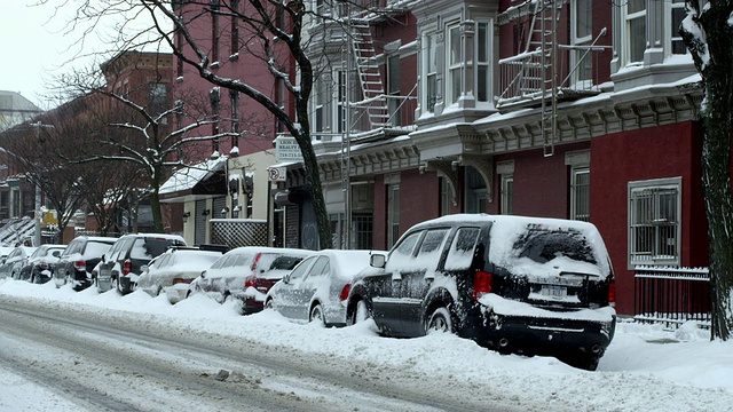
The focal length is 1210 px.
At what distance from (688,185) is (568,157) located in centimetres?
441

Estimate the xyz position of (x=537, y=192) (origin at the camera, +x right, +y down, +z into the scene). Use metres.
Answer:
(3.80, -0.29, 26.88)

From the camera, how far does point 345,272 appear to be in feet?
65.3

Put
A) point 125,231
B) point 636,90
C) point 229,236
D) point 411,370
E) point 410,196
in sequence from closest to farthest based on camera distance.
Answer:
point 411,370 < point 636,90 < point 410,196 < point 229,236 < point 125,231

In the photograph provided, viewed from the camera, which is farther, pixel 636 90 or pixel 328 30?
pixel 328 30

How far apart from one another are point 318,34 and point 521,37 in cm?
1102

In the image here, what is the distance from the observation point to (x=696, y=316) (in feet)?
65.9

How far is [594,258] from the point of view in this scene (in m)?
15.1

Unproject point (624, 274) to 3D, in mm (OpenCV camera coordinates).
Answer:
(4959, 1308, 23234)

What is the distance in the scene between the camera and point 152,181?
40844 mm

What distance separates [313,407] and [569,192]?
1586cm

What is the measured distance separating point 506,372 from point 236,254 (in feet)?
40.9

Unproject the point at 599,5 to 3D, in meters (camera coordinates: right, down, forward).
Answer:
(4.73, -4.08, 24.58)

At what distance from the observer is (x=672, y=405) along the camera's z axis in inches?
434

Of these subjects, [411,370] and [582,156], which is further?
[582,156]

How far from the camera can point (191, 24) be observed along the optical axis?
52.2m

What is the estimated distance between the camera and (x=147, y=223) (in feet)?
213

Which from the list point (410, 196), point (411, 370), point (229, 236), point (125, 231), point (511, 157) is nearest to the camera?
point (411, 370)

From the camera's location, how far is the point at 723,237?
14.8 m

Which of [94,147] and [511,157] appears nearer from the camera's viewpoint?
[511,157]

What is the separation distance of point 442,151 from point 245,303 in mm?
7638

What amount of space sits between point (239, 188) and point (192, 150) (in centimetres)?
455

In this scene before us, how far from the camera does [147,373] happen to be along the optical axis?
13.5 meters
